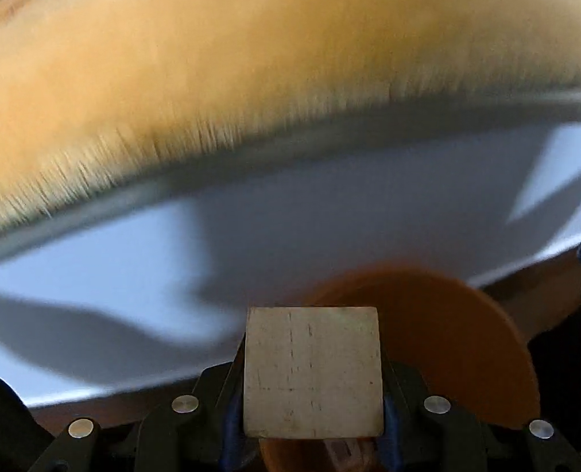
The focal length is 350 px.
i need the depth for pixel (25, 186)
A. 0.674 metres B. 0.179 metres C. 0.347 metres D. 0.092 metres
D

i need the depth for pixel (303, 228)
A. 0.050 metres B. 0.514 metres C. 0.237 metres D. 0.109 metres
C

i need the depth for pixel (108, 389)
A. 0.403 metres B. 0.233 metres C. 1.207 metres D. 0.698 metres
A

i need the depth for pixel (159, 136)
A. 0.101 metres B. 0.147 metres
A

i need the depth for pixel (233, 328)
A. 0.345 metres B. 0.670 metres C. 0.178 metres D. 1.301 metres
A

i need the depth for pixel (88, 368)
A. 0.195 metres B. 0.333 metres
B

